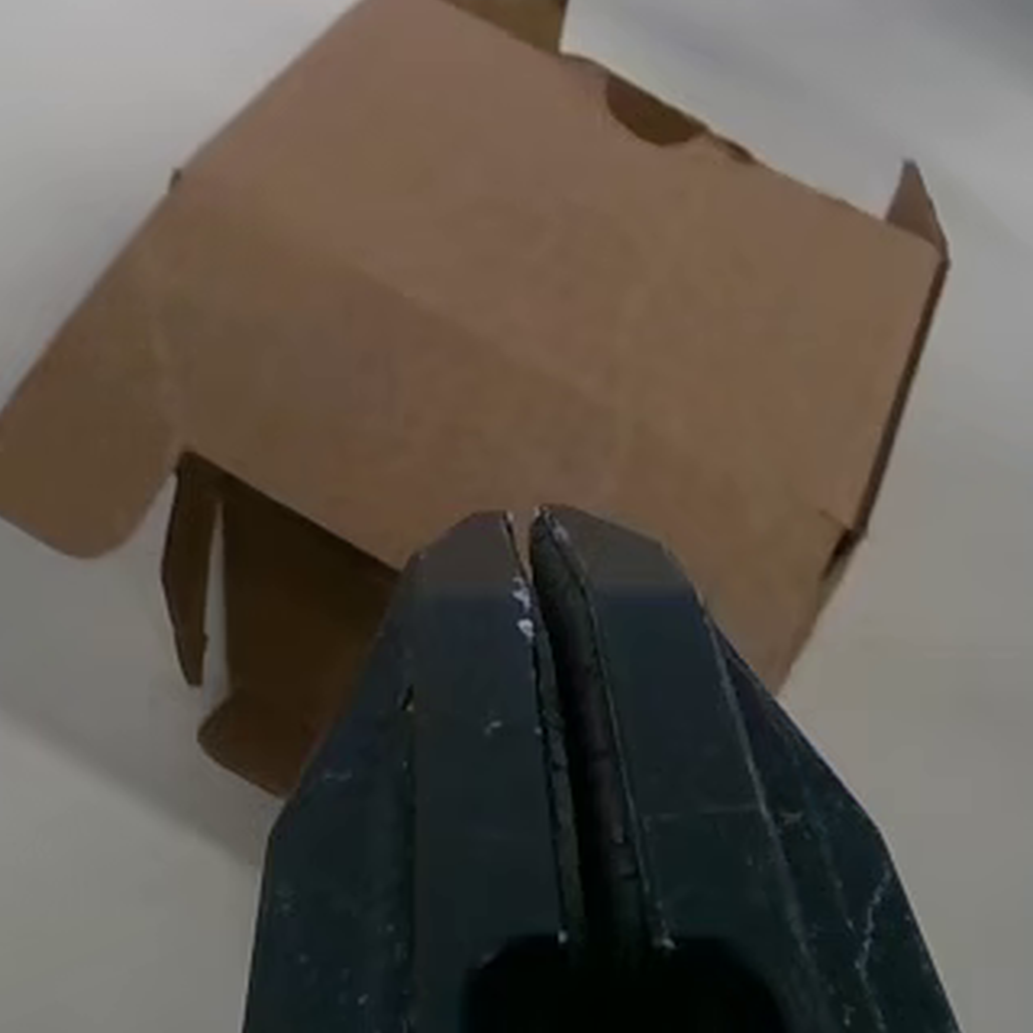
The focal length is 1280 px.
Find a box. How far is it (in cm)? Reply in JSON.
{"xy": [456, 276], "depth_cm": 16.4}
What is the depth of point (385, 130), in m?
0.175
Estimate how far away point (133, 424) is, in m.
0.153
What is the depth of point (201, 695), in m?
0.199
